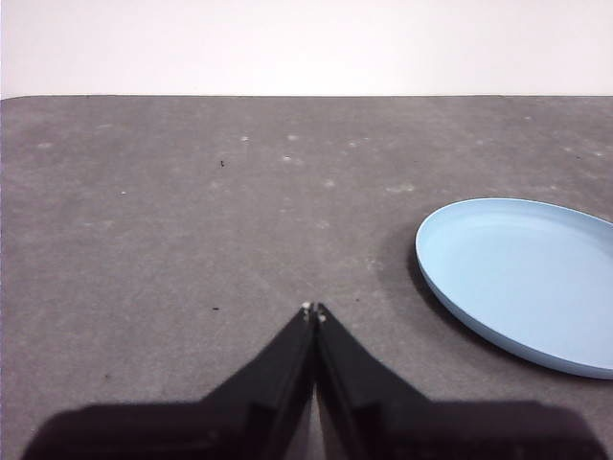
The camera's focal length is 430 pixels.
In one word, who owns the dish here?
Unknown
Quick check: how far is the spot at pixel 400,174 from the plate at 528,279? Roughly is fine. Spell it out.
twenty-one centimetres
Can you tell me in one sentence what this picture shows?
A light blue plate sits at the right on a greyish-brown surface, with dark gripper fingers at the bottom and a pale background behind.
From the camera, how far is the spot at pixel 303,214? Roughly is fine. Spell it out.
forty-two centimetres
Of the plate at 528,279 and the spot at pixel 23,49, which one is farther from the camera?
the spot at pixel 23,49
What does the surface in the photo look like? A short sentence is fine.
It is a flat, greyish-brown surface with small specks and marks.
